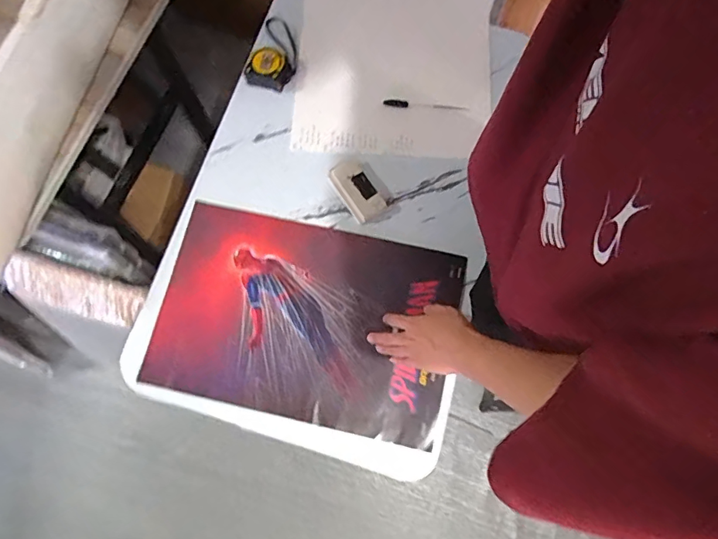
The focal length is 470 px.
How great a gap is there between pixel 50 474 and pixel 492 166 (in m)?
1.440

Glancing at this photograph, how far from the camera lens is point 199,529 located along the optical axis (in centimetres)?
135.5

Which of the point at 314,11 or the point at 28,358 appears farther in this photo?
the point at 28,358

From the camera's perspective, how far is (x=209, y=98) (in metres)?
1.468

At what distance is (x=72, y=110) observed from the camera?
0.754 metres

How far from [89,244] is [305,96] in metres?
0.500

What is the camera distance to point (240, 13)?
4.700 feet

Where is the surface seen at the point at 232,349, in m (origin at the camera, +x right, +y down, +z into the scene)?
(-0.199, 0.125, 0.741)

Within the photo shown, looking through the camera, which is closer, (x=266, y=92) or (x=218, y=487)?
(x=266, y=92)

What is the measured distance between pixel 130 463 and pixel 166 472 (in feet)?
0.344

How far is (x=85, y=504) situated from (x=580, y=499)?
1490mm

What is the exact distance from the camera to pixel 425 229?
0.775 meters

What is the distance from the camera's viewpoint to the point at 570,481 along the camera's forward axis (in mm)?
261

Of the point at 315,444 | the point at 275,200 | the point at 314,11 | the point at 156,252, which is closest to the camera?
the point at 315,444

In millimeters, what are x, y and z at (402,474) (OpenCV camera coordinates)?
(62, 296, 682)

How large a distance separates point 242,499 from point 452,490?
0.606 metres

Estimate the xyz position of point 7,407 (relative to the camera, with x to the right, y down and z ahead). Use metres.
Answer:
(-0.998, 0.392, 1.343)

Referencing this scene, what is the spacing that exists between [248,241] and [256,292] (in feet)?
0.284

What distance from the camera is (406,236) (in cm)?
77.3

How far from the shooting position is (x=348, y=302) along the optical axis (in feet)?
2.442

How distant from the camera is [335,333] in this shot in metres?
0.733

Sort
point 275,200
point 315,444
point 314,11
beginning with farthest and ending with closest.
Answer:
point 314,11 → point 275,200 → point 315,444

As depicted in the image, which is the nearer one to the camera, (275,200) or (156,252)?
(275,200)
